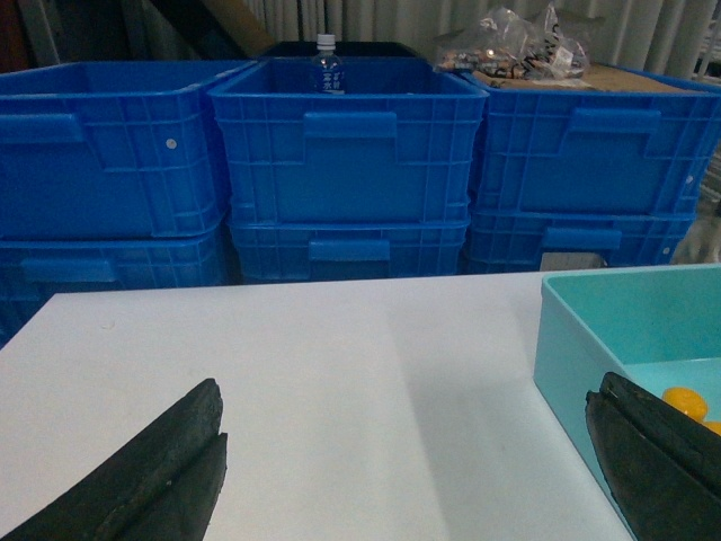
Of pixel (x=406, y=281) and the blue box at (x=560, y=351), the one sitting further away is pixel (x=406, y=281).
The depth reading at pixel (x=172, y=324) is 48.2 cm.
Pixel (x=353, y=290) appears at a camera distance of 53.9 cm.
